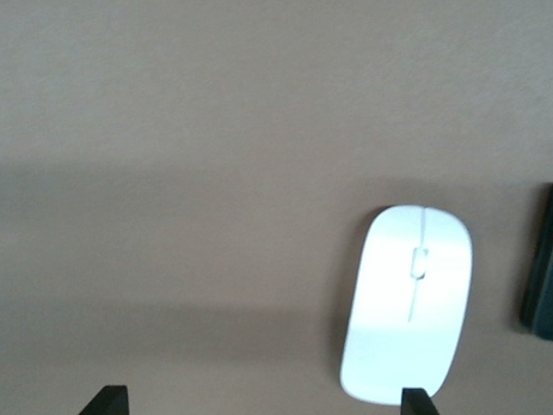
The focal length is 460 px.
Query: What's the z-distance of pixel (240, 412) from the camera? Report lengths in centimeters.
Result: 26.3 centimeters
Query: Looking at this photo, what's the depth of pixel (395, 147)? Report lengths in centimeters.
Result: 23.8 centimeters
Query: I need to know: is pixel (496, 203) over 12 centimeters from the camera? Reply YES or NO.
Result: YES
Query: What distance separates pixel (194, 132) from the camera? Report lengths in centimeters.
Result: 24.0 centimeters
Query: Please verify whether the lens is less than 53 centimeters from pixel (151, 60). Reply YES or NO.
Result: YES
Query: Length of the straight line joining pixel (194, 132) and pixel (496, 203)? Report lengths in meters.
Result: 0.162 meters
